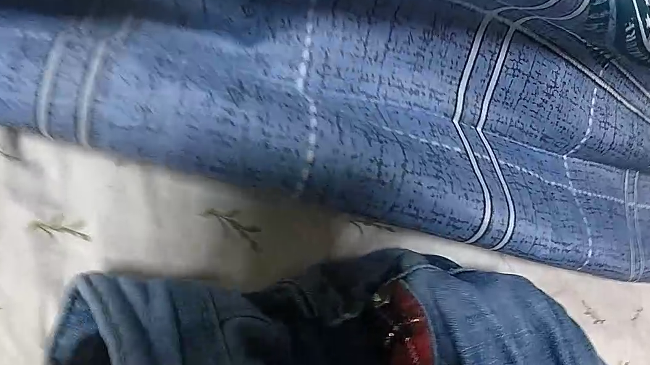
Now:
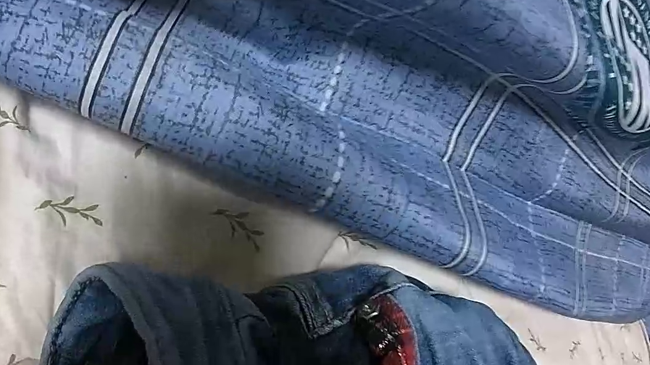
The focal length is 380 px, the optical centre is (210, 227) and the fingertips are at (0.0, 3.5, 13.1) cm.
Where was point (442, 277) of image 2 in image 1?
[475, 254]
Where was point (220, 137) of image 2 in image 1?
[172, 133]
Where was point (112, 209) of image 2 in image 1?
[98, 224]
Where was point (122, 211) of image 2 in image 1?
[107, 223]
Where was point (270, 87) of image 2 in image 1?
[226, 73]
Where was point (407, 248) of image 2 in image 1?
[416, 225]
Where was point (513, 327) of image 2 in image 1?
[562, 300]
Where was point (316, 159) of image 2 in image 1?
[282, 140]
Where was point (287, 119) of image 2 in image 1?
[243, 103]
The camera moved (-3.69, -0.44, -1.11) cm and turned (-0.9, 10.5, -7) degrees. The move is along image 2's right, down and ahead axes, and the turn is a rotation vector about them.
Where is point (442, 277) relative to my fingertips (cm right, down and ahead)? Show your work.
In image 1: (475, 254)
Lens distortion: noticeable, but triangulation still works here
Corrected for the turn = (475, 254) rotated by (0.9, -10.5, 7) degrees = (378, 271)
Disparity in x = 378 − 442 = -64 px
Pixels from centre = 378 − 210 = 168 px
Depth = (focal length × move right − pixels from centre × move ahead) / disparity = (380 × (-3.69) − 168 × (-1.11)) / (-64) = (-1402.2 − (-186.48)) / (-64) = -1215.72 / (-64) = 19.0 cm
Right of the camera ≈ 13.5 cm
Down from the camera ≈ 2.9 cm
Offset = (right, down, depth) − fingertips = (13.5, 2.9, 19.0) − (0.0, 3.5, 13.1) = (13.5, -0.6, 5.9) cm
Between the fingers? no
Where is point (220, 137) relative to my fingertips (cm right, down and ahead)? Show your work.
In image 1: (172, 133)
Lens distortion: small
Corrected for the turn = (172, 133) rotated by (0.9, -10.5, 7) degrees = (112, 115)
Disparity in x = 112 − 220 = -108 px
Pixels from centre = 112 − 210 = -98 px
Depth = (focal length × move right − pixels from centre × move ahead) / disparity = (380 × (-3.69) − (-98) × (-1.11)) / (-108) = (-1402.2 − 108.78) / (-108) = -1510.98 / (-108) = 14.0 cm
Right of the camera = (x − centre x) × depth / focal length = (220 − 210) × 14.0 / 380 = 0.4 cm
Down from the camera = (y − centre y) × depth / focal length = (137 − 227) × 14.0 / 380 = -3.3 cm
Offset = (right, down, depth) − fingertips = (0.4, -3.3, 14.0) − (0.0, 3.5, 13.1) = (0.4, -6.8, 0.9) cm
Between the fingers? no
